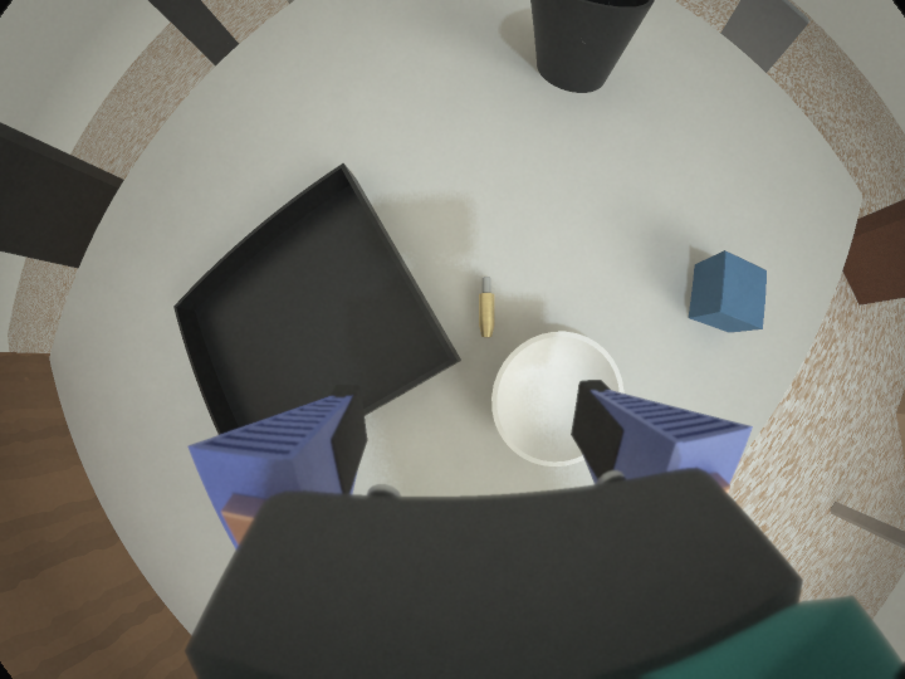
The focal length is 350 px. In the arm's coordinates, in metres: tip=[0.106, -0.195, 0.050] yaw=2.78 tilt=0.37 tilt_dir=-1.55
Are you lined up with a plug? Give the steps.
Plug: pixel (487, 308)
Spot straight below the gripper: (483, 382)
Gap right in the image ≈ 0.003 m
Gap up in the image ≈ 0.046 m
Image right, in the arm's axes = (cos(yaw), sin(yaw)) = (cos(2.78), sin(2.78)) = (-0.935, 0.354)
Image up, in the arm's axes = (-sin(yaw), cos(yaw)) = (-0.354, -0.935)
Move = gap right · image right + gap up · image up = 0.003 · (-0.935, 0.354) + 0.046 · (-0.354, -0.935) = (-0.019, -0.042) m
Target = tip + move = (0.106, -0.195) + (-0.019, -0.042) = (0.087, -0.237) m
Distance to move = √((-0.019)² + (-0.042)²) = 0.046 m
Lined up (within 0.02 m)? 0.046 ≥ 0.02, so no
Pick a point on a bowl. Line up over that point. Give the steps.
Bowl: pixel (547, 394)
Spot straight below the gripper: (483, 382)
Gap right in the image ≈ 0.040 m
Gap up in the image ≈ -0.007 m
Image right, in the arm's axes = (cos(yaw), sin(yaw)) = (cos(2.78), sin(2.78)) = (-0.935, 0.354)
Image up, in the arm's axes = (-sin(yaw), cos(yaw)) = (-0.354, -0.935)
Move = gap right · image right + gap up · image up = 0.040 · (-0.935, 0.354) + (-0.007) · (-0.354, -0.935) = (-0.035, 0.021) m
Target = tip + move = (0.106, -0.195) + (-0.035, 0.021) = (0.071, -0.174) m
Distance to move = √((-0.035)² + 0.021²) = 0.041 m
Lined up to begin with (within 0.02 m)? 0.041 ≥ 0.02, so no
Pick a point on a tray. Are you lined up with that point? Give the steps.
Tray: pixel (309, 312)
Spot straight below the gripper: (483, 382)
Gap right in the image ≈ -0.120 m
Gap up in the image ≈ 0.048 m
Image right, in the arm's axes = (cos(yaw), sin(yaw)) = (cos(2.78), sin(2.78)) = (-0.935, 0.354)
Image up, in the arm's axes = (-sin(yaw), cos(yaw)) = (-0.354, -0.935)
Move = gap right · image right + gap up · image up = -0.120 · (-0.935, 0.354) + 0.048 · (-0.354, -0.935) = (0.095, -0.087) m
Target = tip + move = (0.106, -0.195) + (0.095, -0.087) = (0.201, -0.282) m
Distance to move = √(0.095² + (-0.087)²) = 0.129 m
Lined up (within 0.02 m)? 0.129 ≥ 0.02, so no
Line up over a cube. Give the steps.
Cube: pixel (728, 293)
Spot straight below the gripper: (483, 382)
Gap right in the image ≈ 0.153 m
Gap up in the image ≈ 0.051 m
Image right, in the arm's axes = (cos(yaw), sin(yaw)) = (cos(2.78), sin(2.78)) = (-0.935, 0.354)
Image up, in the arm's axes = (-sin(yaw), cos(yaw)) = (-0.354, -0.935)
Move = gap right · image right + gap up · image up = 0.153 · (-0.935, 0.354) + 0.051 · (-0.354, -0.935) = (-0.161, 0.006) m
Target = tip + move = (0.106, -0.195) + (-0.161, 0.006) = (-0.055, -0.189) m
Distance to move = √((-0.161)² + 0.006²) = 0.161 m
Lined up to begin with (within 0.02 m)? 0.161 ≥ 0.02, so no
